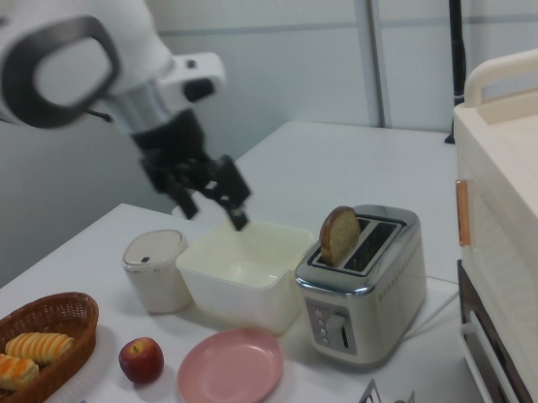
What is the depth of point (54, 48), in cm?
50.3
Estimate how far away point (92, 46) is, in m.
0.525
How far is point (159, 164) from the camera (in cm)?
65.4
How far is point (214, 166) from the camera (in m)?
0.647
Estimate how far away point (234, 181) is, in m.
0.662
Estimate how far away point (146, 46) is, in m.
0.581
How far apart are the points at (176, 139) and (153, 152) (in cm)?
3.1
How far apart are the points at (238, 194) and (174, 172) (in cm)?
8.4
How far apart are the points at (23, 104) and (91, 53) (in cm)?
7.4
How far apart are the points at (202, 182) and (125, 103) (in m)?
0.132
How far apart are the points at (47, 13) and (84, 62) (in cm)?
5.1
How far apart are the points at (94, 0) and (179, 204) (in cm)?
28.8
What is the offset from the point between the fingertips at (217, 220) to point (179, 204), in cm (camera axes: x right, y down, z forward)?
-4.9, -2.0, 0.5
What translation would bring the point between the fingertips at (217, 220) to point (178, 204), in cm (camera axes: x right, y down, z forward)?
-5.1, -2.0, 0.6
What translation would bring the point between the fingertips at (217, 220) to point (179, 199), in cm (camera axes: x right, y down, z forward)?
-4.9, -2.7, 0.3
